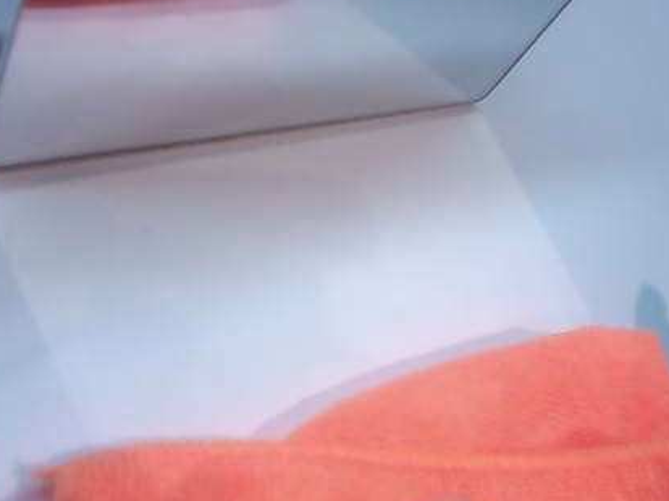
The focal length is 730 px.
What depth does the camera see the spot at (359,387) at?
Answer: Around 20.7 cm.
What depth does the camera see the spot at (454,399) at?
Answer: Around 19.1 cm.
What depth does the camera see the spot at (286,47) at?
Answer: Around 17.8 cm.
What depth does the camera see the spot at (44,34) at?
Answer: Around 13.3 cm.
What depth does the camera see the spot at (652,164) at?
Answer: Around 39.5 cm.
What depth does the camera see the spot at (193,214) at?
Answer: Around 18.9 cm.
